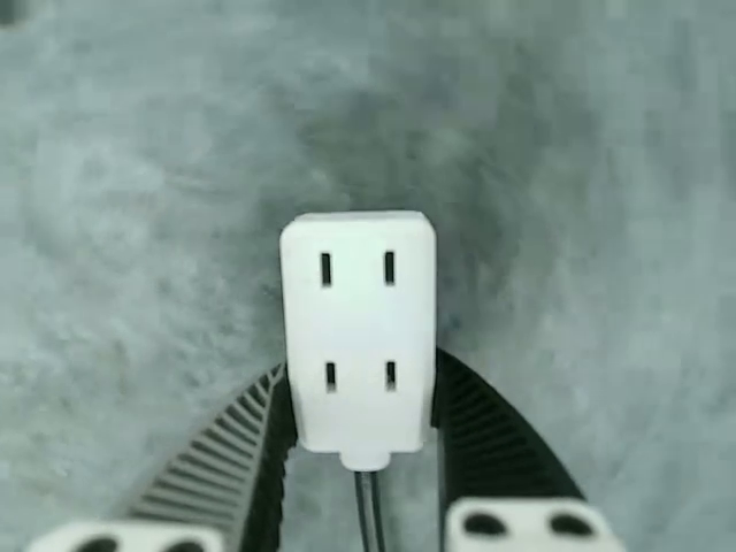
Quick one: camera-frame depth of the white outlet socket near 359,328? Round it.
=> Maybe 10 centimetres.
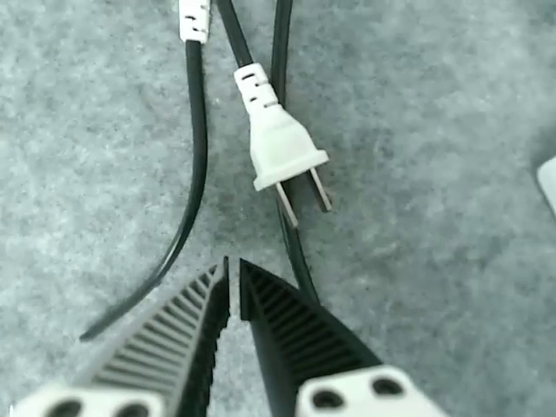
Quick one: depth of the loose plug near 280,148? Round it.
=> Maybe 11 centimetres.
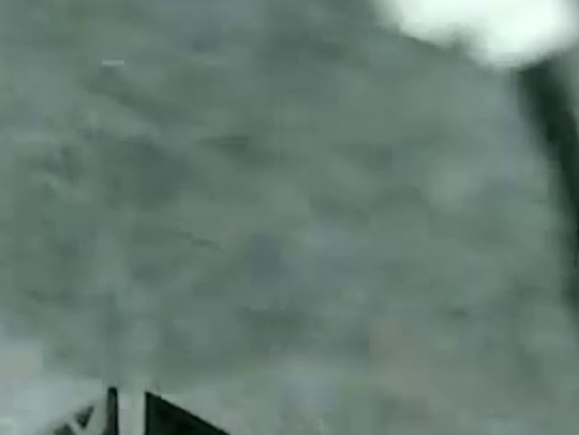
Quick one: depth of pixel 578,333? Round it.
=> Maybe 11 centimetres.
